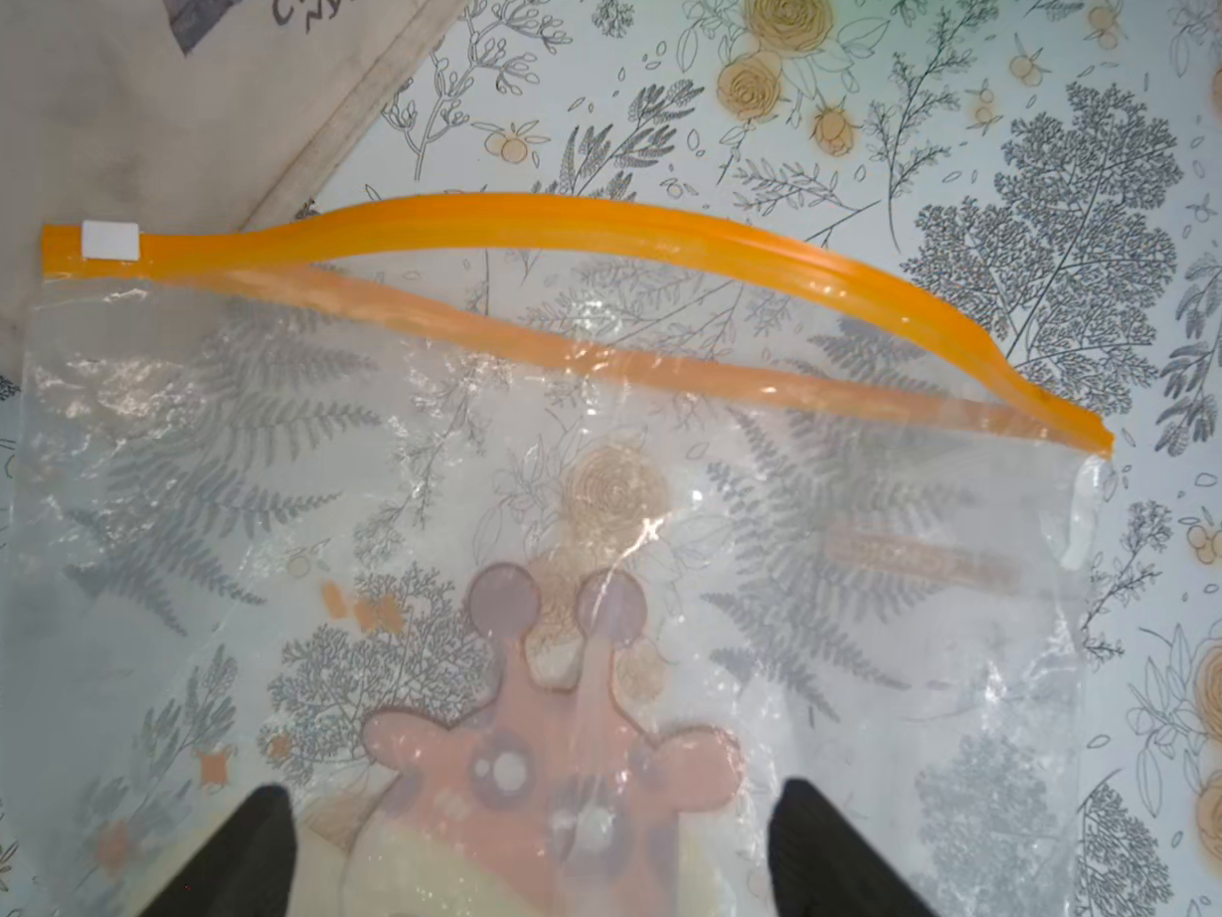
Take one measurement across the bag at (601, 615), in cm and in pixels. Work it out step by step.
Physical size ≈ 38.5 cm
Edge pixels: (10, 609), (1079, 621)
Size in pixels = √((1079 − 10)² + (621 − 609)²) = 1069 px
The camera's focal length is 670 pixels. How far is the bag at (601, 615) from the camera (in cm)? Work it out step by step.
Depth = focal length × physical size ÷ size in pixels = 670 × 38.5 ÷ 1069 = 24.1 cm
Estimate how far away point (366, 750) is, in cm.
23.0
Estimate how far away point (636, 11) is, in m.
0.29
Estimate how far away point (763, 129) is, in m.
0.28
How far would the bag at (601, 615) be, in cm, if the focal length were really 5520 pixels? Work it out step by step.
Depth = focal length × physical size ÷ size in pixels = 5520 × 38.5 ÷ 1069 = 198.8 cm
